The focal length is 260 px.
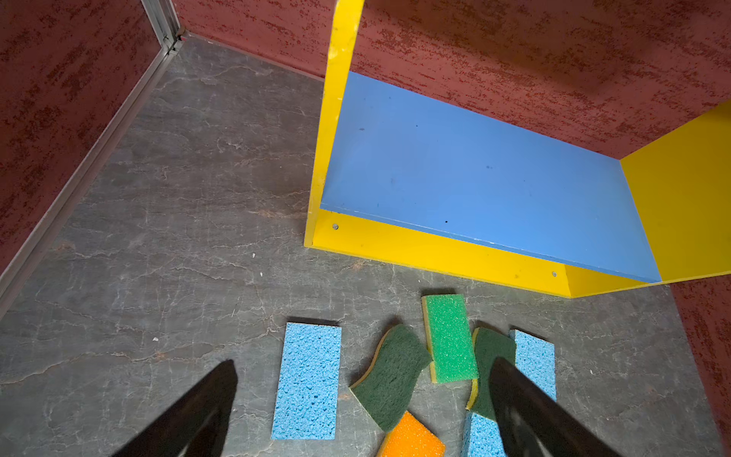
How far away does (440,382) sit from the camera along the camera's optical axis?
38.1 centimetres

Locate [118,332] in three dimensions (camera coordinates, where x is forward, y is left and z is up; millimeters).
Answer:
(308, 293, -118)

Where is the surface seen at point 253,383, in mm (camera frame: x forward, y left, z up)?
(324, 137, -185)

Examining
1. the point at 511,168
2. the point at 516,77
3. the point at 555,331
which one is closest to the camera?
the point at 511,168

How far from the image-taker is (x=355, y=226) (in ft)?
1.389

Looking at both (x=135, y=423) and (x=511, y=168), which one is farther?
(x=511, y=168)

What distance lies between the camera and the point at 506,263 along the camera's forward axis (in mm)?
473

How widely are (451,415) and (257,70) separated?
0.648m

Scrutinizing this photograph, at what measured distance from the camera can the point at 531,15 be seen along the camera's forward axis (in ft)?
1.340

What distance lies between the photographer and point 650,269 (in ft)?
1.206

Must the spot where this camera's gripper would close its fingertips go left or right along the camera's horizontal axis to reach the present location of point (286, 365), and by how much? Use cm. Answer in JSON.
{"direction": "left", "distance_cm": 9.6}

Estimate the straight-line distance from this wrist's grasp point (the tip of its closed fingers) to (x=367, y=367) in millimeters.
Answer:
301

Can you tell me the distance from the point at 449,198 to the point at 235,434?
368mm

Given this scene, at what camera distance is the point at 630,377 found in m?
0.466

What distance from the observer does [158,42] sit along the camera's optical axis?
1.670 feet

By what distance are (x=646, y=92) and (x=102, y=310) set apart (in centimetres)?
92.8

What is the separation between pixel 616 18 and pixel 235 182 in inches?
25.04

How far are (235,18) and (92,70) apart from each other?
0.801 feet

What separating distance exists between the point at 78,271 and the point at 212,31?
462 mm

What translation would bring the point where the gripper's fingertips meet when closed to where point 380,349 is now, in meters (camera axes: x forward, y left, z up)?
(0.264, -0.025, -0.109)

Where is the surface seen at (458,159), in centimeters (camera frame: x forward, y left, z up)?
(35.1, -13.1, 8.6)

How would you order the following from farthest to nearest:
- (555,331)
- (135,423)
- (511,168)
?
(555,331)
(511,168)
(135,423)

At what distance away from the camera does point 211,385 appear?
3.19 inches

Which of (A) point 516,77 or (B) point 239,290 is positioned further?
(A) point 516,77

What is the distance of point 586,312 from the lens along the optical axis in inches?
19.45

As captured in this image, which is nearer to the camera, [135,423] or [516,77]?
[135,423]

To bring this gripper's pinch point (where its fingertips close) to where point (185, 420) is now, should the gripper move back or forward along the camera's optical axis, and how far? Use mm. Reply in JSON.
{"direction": "back", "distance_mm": 25}
